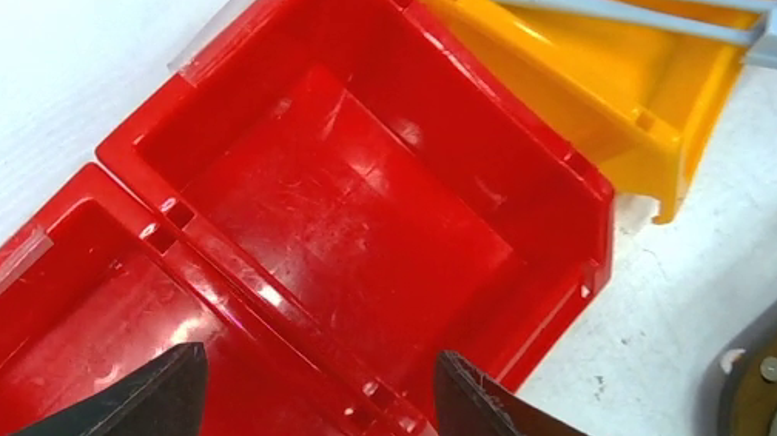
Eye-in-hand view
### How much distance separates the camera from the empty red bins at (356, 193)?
0.286 meters

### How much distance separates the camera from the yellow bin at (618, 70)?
0.311 meters

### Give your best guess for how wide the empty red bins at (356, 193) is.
0.120 meters

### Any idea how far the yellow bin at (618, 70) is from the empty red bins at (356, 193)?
0.155 meters

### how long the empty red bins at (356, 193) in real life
0.175 meters

